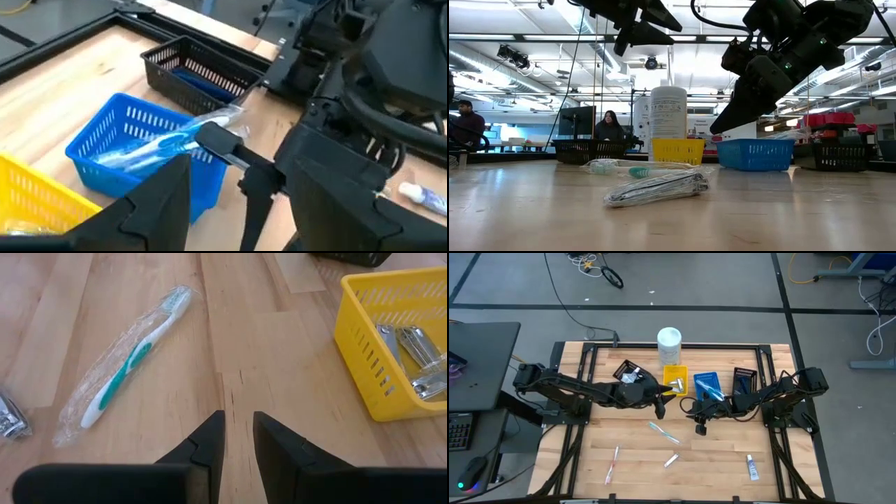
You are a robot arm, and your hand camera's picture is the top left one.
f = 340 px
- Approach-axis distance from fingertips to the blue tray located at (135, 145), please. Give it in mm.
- Approximately 235mm
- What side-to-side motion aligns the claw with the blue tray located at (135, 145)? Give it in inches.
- 3.6in to the left
